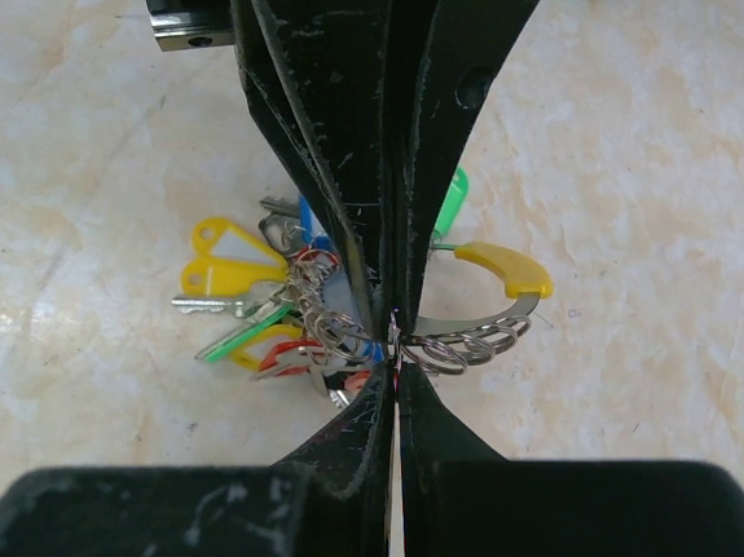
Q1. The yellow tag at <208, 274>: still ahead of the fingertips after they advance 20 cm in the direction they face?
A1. nope

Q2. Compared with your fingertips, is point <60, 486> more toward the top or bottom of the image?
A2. bottom

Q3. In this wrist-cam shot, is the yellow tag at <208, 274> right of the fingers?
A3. nope

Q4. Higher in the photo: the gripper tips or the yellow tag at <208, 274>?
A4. the yellow tag at <208, 274>

